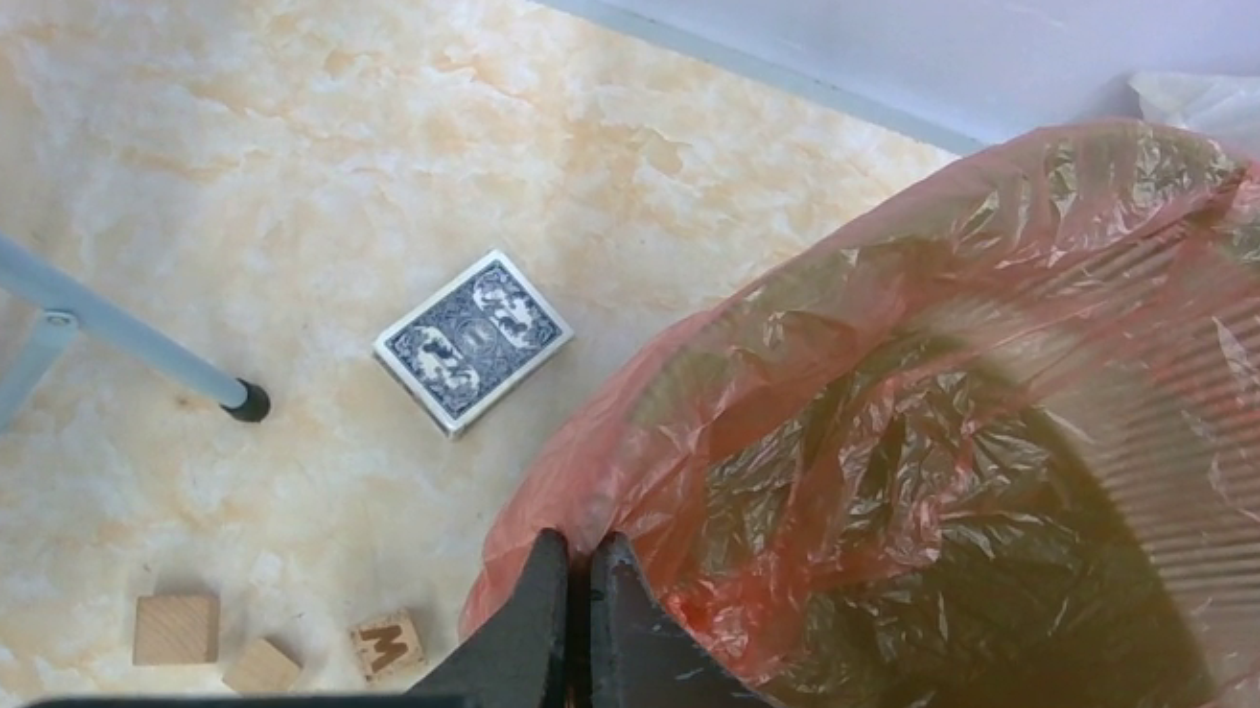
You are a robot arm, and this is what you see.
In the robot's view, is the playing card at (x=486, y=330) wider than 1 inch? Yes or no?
yes

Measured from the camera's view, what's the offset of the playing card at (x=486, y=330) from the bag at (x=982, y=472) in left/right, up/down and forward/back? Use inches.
left: 7.4, up: 2.8, forward: 6.6

